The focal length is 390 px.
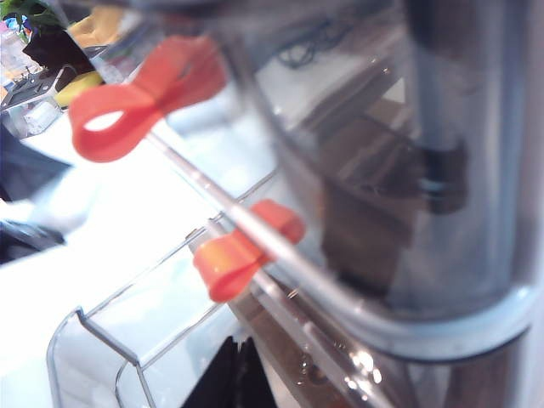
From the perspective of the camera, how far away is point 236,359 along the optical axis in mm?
88

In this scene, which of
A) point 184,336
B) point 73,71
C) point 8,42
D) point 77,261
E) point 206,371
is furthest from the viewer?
point 8,42

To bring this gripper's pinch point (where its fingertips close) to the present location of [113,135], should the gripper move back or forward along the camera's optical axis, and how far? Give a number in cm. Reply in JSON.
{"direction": "back", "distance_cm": 2.2}

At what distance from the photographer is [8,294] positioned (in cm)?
43.8

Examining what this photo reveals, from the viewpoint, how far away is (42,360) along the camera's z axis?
0.347 metres

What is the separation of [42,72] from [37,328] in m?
0.829

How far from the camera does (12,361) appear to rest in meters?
0.360

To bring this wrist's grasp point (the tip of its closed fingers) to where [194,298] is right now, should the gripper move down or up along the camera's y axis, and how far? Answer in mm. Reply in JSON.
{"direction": "down", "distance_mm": 46}

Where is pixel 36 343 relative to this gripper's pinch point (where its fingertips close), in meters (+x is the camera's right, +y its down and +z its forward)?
(-0.218, 0.096, 0.270)

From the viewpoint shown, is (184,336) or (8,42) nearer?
(184,336)

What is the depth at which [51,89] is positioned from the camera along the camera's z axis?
0.872 metres

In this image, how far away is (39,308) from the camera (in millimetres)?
401

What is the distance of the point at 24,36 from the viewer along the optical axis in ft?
3.753

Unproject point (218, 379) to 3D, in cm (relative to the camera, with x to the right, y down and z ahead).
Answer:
(-1.2, 3.7, 8.2)

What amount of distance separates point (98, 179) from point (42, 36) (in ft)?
1.832

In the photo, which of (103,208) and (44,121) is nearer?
(103,208)

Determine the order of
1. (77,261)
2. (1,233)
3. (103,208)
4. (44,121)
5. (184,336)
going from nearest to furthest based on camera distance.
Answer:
1. (1,233)
2. (184,336)
3. (77,261)
4. (103,208)
5. (44,121)

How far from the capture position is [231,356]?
0.089 meters

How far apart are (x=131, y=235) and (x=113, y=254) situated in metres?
0.028

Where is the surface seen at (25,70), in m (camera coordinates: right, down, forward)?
(-0.698, -0.366, 1.074)

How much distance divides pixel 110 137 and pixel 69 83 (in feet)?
3.235

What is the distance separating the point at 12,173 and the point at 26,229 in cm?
3.8

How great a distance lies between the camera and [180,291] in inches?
13.58

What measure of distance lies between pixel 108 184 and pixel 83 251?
12.4 cm

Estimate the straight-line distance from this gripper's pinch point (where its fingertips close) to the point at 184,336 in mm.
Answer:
235

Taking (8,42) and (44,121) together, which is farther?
(8,42)

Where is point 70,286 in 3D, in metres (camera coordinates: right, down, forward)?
(-0.218, 0.088, 0.409)
